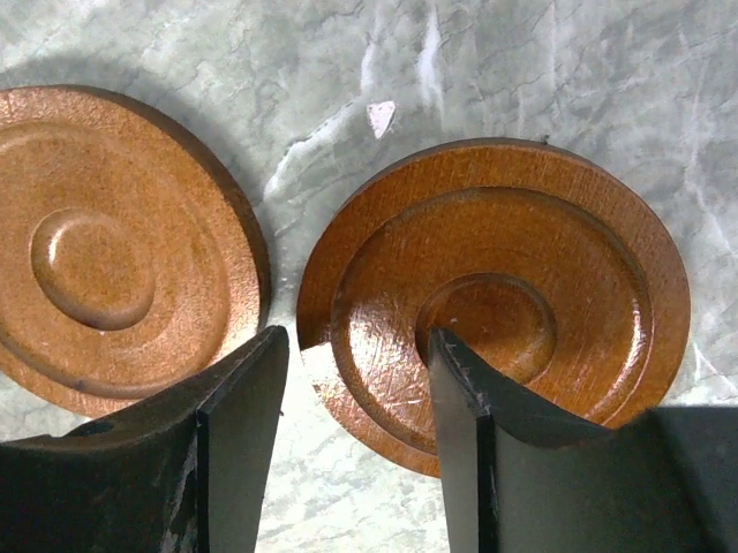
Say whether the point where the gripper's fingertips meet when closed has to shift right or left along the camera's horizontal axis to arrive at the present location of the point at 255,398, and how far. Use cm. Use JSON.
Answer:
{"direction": "left", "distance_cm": 2.3}

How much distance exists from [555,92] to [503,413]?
85 mm

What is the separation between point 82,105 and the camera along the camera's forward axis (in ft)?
0.434

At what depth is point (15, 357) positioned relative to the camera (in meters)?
0.169

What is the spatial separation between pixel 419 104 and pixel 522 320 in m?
0.068

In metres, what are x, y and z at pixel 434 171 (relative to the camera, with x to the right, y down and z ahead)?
(0.017, -0.027, 0.128)

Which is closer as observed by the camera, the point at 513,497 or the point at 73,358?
the point at 513,497

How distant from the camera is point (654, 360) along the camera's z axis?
13.8cm

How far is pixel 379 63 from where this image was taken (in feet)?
0.418

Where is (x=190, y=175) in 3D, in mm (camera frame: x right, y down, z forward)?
(-48, -27, 136)

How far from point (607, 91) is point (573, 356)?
73mm

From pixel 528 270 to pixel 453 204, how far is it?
2.8 centimetres

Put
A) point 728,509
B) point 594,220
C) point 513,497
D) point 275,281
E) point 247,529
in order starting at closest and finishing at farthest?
point 728,509 → point 513,497 → point 247,529 → point 594,220 → point 275,281

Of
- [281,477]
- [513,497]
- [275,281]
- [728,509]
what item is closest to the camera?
[728,509]

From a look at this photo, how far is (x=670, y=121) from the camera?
0.123 metres

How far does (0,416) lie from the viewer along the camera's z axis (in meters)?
0.198

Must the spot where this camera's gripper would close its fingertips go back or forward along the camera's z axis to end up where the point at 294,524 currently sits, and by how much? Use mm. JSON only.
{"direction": "forward", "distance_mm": 50}

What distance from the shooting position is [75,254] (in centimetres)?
15.5

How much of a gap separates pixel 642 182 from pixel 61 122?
6.15 inches

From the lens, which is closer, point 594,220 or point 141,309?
point 594,220

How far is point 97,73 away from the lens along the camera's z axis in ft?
0.452

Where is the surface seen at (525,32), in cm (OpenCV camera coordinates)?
(3.8, -5.9, 12.0)

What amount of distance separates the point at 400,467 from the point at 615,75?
13.2cm

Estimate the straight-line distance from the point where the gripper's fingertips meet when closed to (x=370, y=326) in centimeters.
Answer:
0.5

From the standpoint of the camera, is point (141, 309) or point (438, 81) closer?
point (438, 81)

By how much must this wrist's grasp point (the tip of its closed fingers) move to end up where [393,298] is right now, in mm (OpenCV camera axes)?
(11, -11, -2)

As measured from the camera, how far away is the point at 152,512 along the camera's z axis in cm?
6.3
